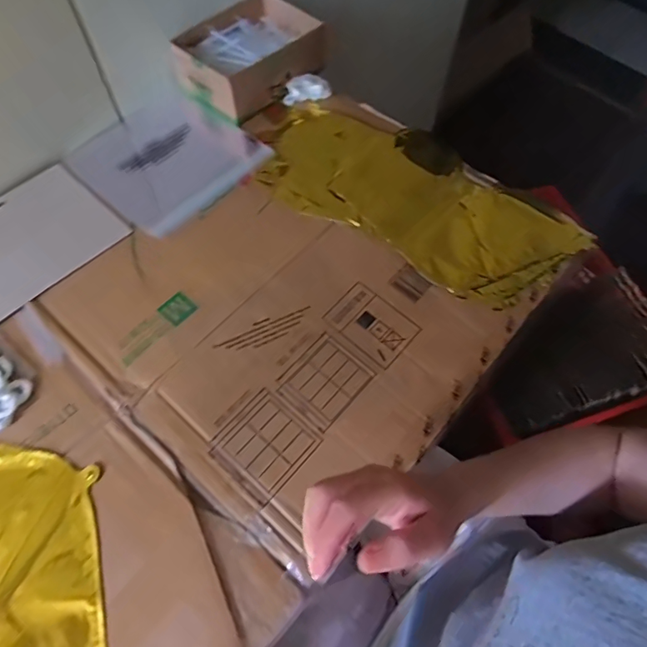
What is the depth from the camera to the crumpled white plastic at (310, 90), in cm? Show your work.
Edges: (282, 99), (331, 90)
Actual size parallel to the image plane ≈ 7.2 cm
Apparent size = √((331 − 282)² + (99 − 90)²) = 50 px
Focal length ≈ 470 px
Distance from the camera = focal length × actual size / apparent size = 470 × 7.2 / 50 = 67.7 cm
